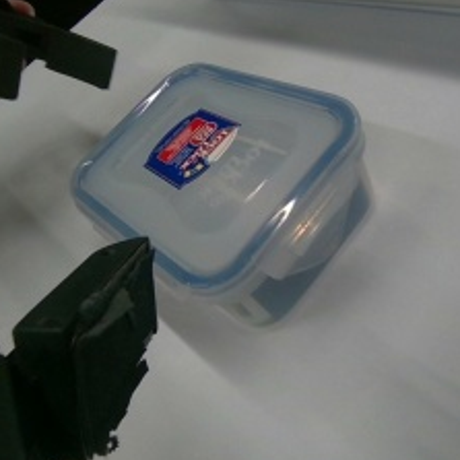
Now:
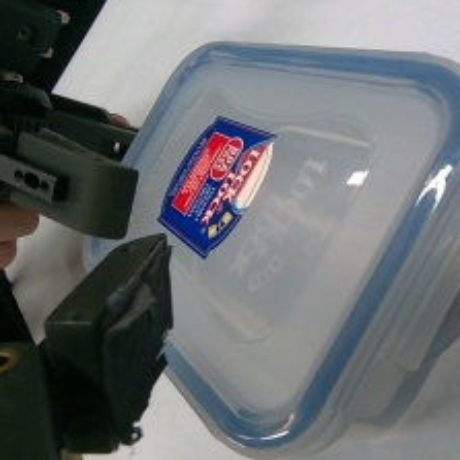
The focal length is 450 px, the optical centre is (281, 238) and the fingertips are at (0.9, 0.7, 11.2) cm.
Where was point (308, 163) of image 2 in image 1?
[259, 142]
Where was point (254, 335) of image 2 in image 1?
[208, 229]
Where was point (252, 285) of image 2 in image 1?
[212, 203]
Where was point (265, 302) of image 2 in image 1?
[219, 213]
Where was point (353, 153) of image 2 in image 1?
[285, 140]
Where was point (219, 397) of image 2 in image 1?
[177, 263]
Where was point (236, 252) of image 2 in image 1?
[202, 186]
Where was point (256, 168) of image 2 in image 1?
[224, 140]
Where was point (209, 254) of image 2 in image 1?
[183, 187]
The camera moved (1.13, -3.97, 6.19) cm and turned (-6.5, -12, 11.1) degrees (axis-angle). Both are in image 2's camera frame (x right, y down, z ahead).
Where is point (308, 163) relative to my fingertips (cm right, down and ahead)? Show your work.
Match in image 1: (259, 142)
Lens distortion: small
Without the rotation = (259, 142) rotated by (6.5, 12, -11.1) degrees = (330, 83)
Shift in y = 83 - 163 = -80 px
Pixels from centre = 83 - 238 = -155 px
Depth = (focal length * move down - pixels from centre * move ahead) / shift = (450 * (-3.97) - (-155) * 6.19) / (-80) = (-1786.5 - (-959.45)) / (-80) = -827.05 / (-80) = 10.3 cm
Right of the camera = (x - centre x) * depth / focal length = (308 - 281) * 10.3 / 450 = 0.6 cm
Down from the camera = (y - centre y) * depth / focal length = (163 - 238) * 10.3 / 450 = -1.7 cm
From the fingertips = (right, down, depth) - fingertips = (0.6, -1.7, 10.3) - (0.9, 0.7, 11.2) = (-0.3, -2.4, -0.9) cm
If I closed now, would that point be between the fingertips? no
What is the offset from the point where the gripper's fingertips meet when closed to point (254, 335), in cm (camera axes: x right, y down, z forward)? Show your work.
Match in image 1: (208, 229)
Lens distortion: small
Without the rotation = (208, 229) rotated by (6.5, 12, -11.1) degrees = (297, 183)
Shift in y = 183 - 335 = -152 px
Pixels from centre = 183 - 238 = -55 px
Depth = (focal length * move down - pixels from centre * move ahead) / shift = (450 * (-3.97) - (-55) * 6.19) / (-152) = (-1786.5 - (-340.45)) / (-152) = -1446.05 / (-152) = 9.5 cm
Right of the camera = (x - centre x) * depth / focal length = (254 - 281) * 9.5 / 450 = -0.6 cm
Down from the camera = (y - centre y) * depth / focal length = (335 - 238) * 9.5 / 450 = 2.0 cm
From the fingertips = (right, down, depth) - fingertips = (-0.6, 2.0, 9.5) - (0.9, 0.7, 11.2) = (-1.5, 1.3, -1.7) cm
If I closed now, would that point be between the fingertips? yes
